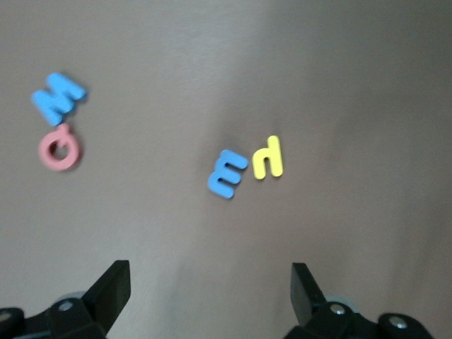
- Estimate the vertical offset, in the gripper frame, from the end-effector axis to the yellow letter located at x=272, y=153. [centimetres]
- up 7.2 cm
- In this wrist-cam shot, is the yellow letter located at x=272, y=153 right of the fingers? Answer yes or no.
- yes
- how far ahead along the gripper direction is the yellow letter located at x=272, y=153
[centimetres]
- 6.6 cm
